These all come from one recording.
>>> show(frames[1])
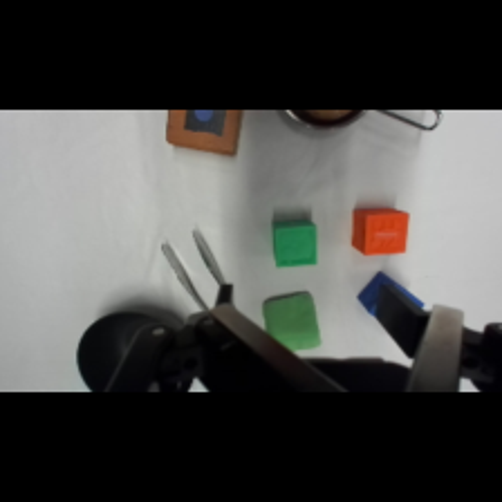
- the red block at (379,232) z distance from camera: 0.363 meters
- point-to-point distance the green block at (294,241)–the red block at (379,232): 0.114 meters
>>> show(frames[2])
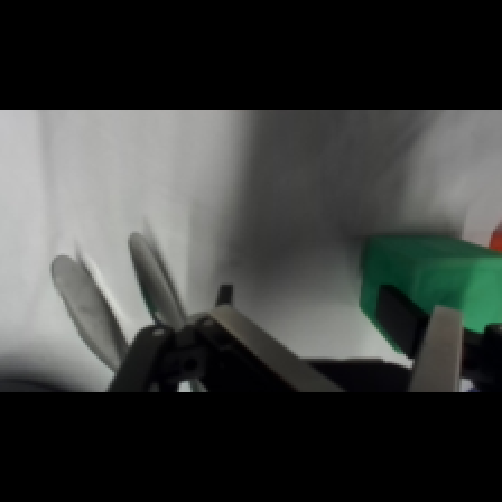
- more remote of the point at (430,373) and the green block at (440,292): the green block at (440,292)
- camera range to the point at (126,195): 0.176 meters
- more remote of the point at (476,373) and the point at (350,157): the point at (350,157)
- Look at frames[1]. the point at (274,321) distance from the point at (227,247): 0.139 meters
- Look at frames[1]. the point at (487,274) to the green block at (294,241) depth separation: 0.060 meters
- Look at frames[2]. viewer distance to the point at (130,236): 0.183 meters
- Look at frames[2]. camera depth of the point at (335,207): 0.178 meters
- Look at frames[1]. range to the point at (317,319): 0.427 meters
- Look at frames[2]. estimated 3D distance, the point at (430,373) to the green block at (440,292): 0.074 meters
